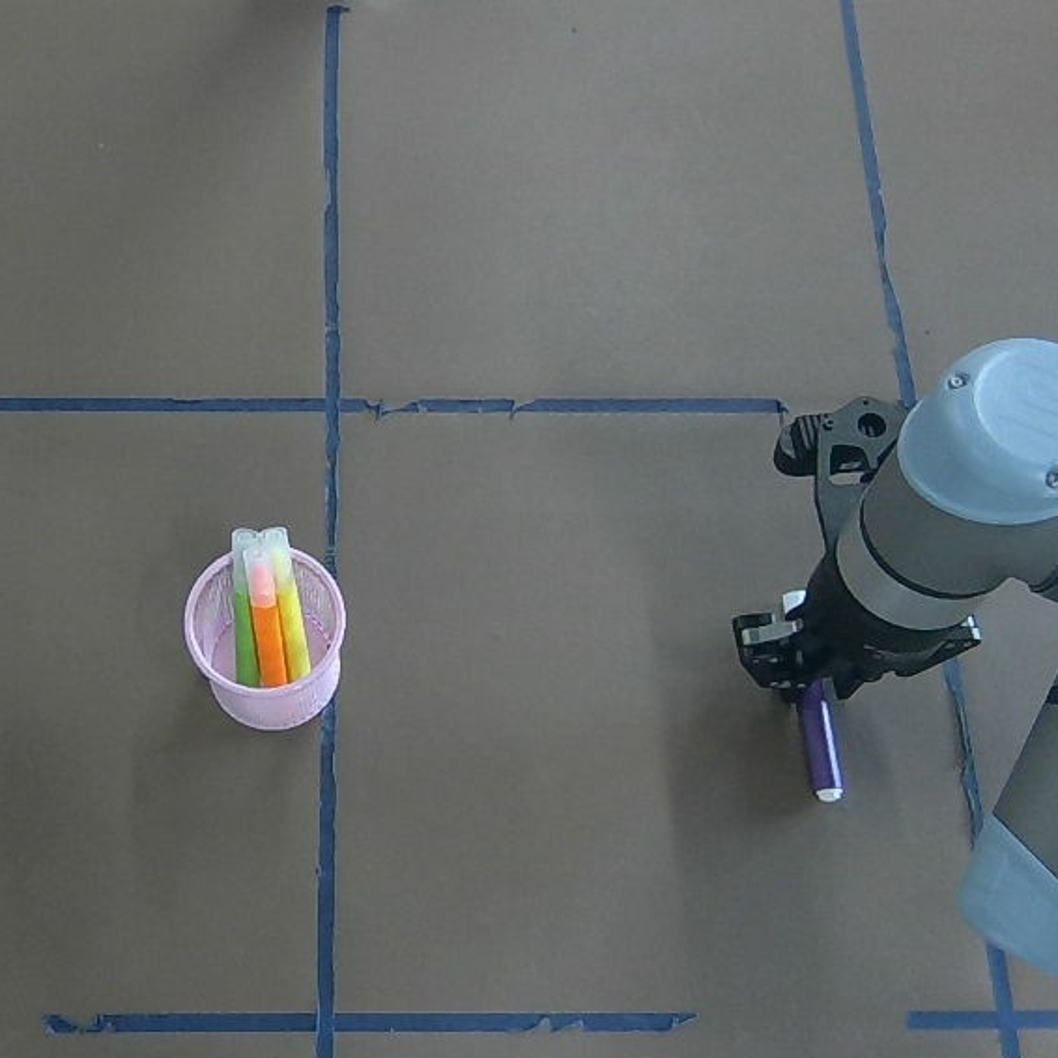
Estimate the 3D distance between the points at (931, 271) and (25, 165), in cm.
66.5
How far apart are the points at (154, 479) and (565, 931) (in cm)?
39.3
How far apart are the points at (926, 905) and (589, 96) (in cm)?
61.8
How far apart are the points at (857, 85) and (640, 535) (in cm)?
41.7
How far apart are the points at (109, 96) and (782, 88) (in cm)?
51.1
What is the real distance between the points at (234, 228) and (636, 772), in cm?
47.4
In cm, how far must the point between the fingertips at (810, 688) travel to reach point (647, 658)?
10.2
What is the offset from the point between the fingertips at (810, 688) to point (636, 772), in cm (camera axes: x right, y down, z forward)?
-11.3, 5.1, -1.4
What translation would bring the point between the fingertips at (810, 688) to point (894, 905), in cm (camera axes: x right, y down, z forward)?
3.8, 12.7, -3.7
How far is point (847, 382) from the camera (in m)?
0.906
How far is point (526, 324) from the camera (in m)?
0.926
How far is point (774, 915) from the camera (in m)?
0.783
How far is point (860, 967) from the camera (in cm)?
76.9
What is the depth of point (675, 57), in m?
1.007
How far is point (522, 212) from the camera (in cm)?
95.4
